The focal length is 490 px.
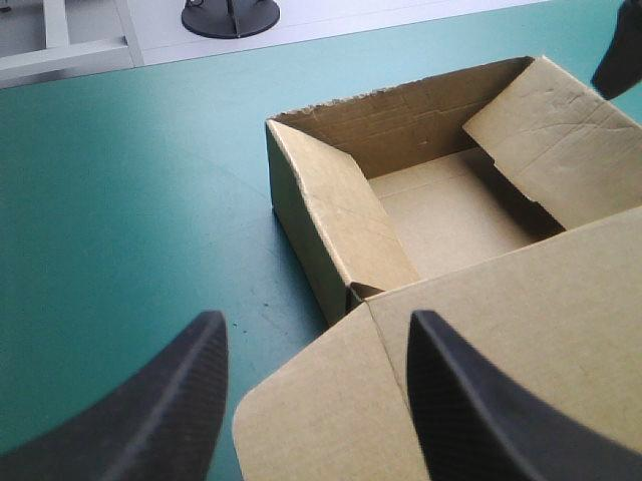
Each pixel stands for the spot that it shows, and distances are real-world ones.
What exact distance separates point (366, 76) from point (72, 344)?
46.9cm

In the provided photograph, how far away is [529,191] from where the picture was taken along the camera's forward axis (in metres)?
0.45

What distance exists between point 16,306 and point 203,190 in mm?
194

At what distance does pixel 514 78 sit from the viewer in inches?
19.61

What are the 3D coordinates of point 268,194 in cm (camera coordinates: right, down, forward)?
(-5.1, -2.2, 51.5)

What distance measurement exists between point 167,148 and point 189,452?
511 mm

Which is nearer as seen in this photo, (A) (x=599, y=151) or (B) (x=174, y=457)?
(B) (x=174, y=457)

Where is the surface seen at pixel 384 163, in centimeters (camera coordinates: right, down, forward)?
(7.2, -5.5, 52.4)

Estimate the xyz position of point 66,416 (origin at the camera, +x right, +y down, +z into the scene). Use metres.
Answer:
(-0.181, 0.146, 0.364)

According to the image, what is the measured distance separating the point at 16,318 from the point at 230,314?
0.583 ft

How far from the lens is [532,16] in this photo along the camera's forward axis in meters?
0.77

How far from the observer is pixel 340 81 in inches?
25.80

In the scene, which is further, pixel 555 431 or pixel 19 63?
pixel 19 63

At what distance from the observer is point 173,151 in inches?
22.07

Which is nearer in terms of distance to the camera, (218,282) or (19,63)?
(218,282)

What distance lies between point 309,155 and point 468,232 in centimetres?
17.8

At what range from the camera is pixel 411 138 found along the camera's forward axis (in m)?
0.51

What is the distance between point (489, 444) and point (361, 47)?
2.292 feet

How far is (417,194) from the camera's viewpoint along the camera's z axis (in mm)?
514

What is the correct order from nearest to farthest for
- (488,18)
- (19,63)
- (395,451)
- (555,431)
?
1. (555,431)
2. (395,451)
3. (488,18)
4. (19,63)

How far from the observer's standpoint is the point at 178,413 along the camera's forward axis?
0.08 meters

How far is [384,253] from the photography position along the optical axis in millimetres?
385

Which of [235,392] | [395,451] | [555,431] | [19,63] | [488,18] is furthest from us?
[19,63]
